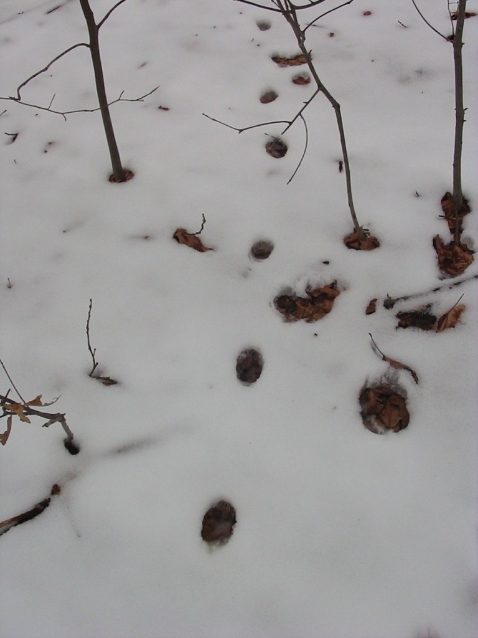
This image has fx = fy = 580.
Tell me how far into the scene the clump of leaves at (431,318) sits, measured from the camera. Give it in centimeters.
Around 135 cm.

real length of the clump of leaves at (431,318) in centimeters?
Around 15 cm.

